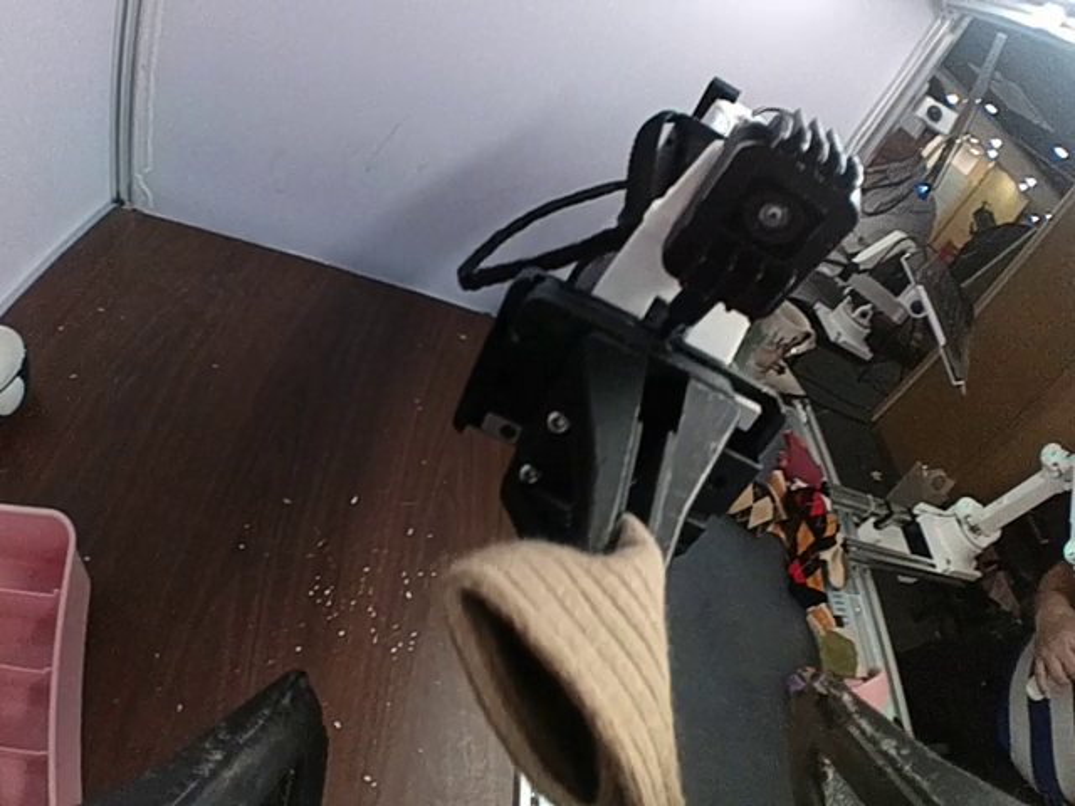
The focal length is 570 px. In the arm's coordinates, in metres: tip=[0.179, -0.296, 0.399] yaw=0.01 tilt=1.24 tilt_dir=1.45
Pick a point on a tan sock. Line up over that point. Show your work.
Tan sock: at (558, 625)
Going straight down, the gripper lands at: (558, 713)
Offset right in the picture ≈ -0.014 m
Offset up in the picture ≈ 0.001 m
Picture right, in the arm's axes = (cos(yaw), sin(yaw)) = (cos(0.01), sin(0.01)) = (1.000, 0.010)
Picture up, in the arm's axes = (-sin(yaw), cos(yaw)) = (-0.010, 1.000)
Move = offset right · picture right + offset up · picture up = -0.014 · (1.000, 0.010) + 0.001 · (-0.010, 1.000) = (-0.014, 0.001) m
New position = tip + move = (0.179, -0.296) + (-0.014, 0.001) = (0.165, -0.295) m
Length of the move = √((-0.014)² + 0.001²) = 0.014 m
Lined up already (within 0.02 m)? 0.014 < 0.02, so yes
